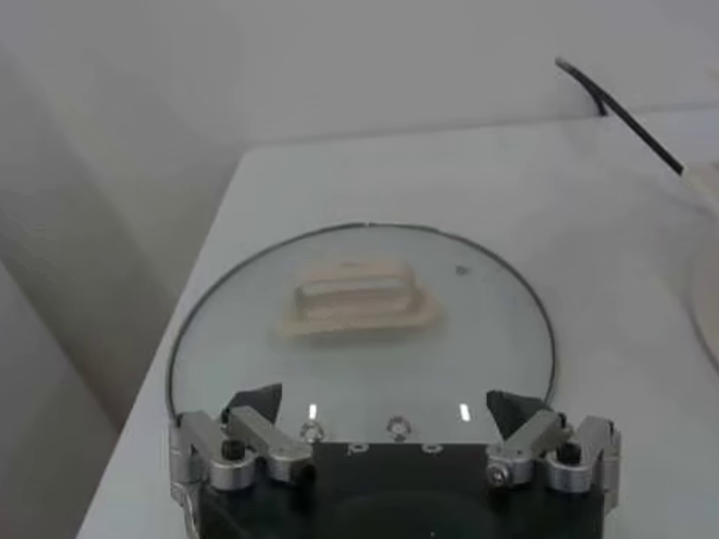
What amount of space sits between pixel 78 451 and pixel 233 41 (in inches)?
22.30

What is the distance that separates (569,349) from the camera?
13.69 inches

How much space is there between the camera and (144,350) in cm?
86.6

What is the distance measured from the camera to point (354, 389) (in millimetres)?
334

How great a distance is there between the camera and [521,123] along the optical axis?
2.019ft

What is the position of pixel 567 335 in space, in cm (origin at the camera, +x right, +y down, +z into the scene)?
(14.7, 4.6, 35.7)

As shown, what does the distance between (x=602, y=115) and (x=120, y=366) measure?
848mm

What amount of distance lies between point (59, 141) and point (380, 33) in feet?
1.356

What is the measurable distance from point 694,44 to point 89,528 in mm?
727

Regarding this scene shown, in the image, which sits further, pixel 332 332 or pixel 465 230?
pixel 465 230

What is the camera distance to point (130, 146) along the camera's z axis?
63.5cm

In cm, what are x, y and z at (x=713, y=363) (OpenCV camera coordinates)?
(22.9, 6.0, 32.6)

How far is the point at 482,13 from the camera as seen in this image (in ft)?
1.787

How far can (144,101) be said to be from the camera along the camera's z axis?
59.8cm

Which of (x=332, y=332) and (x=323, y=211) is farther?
(x=323, y=211)

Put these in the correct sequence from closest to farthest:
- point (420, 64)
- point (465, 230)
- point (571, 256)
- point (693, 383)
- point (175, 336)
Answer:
1. point (693, 383)
2. point (175, 336)
3. point (571, 256)
4. point (465, 230)
5. point (420, 64)

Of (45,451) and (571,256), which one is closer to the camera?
(571,256)

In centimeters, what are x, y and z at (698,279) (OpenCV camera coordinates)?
(24.1, 0.7, 36.1)

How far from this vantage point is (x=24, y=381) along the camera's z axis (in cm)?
59.4

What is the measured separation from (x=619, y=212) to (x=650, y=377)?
18.8cm

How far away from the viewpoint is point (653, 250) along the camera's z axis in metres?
0.416

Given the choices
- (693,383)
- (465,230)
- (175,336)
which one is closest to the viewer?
(693,383)

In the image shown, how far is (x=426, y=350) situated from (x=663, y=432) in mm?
148
